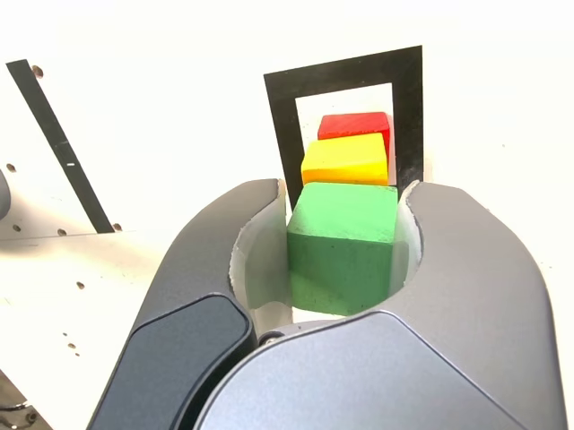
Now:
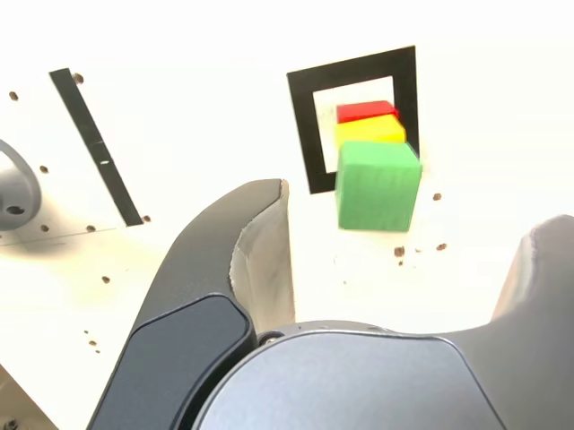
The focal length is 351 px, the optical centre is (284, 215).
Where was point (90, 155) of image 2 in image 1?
[55, 156]
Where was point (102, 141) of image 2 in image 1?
[67, 141]
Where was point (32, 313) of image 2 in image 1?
[12, 310]
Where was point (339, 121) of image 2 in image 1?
[319, 137]
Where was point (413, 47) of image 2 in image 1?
[419, 48]
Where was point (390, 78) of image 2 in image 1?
[389, 85]
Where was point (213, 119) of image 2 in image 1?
[182, 124]
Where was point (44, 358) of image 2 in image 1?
[26, 355]
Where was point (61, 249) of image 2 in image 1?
[33, 251]
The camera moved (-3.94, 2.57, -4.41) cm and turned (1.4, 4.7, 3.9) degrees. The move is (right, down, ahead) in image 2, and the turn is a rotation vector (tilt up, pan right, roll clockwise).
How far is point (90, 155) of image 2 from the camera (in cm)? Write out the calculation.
Same point in image 1: (55, 156)
Lens distortion: small
With the camera's turn undone = (55, 156) rotated by (-1.4, -4.7, -3.9) degrees = (9, 179)
Shift in x = 9 - 90 = -81 px
Pixels from centre = 9 - 284 = -275 px
Depth = (focal length * move right - pixels from centre * move ahead) / shift = (351 * (-3.94) - (-275) * (-4.41)) / (-81) = (-1382.94 - 1212.75) / (-81) = -2595.69 / (-81) = 32.0 cm
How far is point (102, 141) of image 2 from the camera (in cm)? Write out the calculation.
Same point in image 1: (67, 141)
Lens distortion: small
With the camera's turn undone = (67, 141) rotated by (-1.4, -4.7, -3.9) degrees = (22, 163)
Shift in x = 22 - 102 = -80 px
Pixels from centre = 22 - 284 = -262 px
Depth = (focal length * move right - pixels from centre * move ahead) / shift = (351 * (-3.94) - (-262) * (-4.41)) / (-80) = (-1382.94 - 1155.42) / (-80) = -2538.36 / (-80) = 31.7 cm
